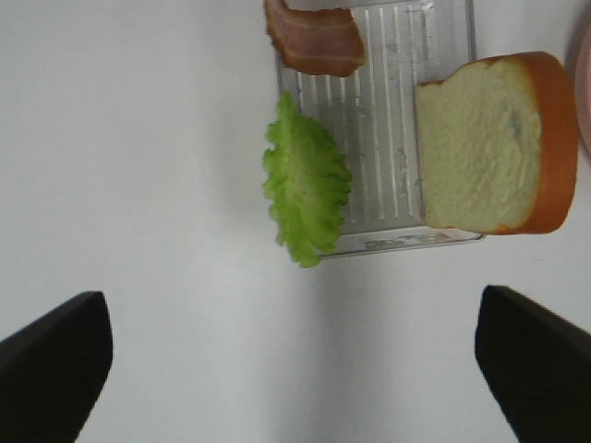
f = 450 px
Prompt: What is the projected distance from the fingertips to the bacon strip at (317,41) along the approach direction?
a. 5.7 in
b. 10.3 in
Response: b. 10.3 in

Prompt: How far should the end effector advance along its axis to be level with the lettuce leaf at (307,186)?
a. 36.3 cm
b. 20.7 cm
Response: b. 20.7 cm

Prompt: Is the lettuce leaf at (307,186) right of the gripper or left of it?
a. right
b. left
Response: a. right

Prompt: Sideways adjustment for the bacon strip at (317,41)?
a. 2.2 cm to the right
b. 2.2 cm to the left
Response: a. 2.2 cm to the right

